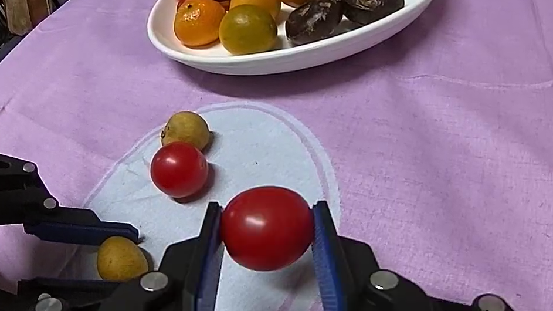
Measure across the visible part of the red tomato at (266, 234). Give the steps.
Real size ≈ 2.8 cm
Edge pixels: (266, 185), (266, 271)
Size in pixels = 271 − 185 = 86 px
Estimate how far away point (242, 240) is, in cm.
10.7
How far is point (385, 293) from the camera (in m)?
0.07
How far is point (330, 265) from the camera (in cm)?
8.7
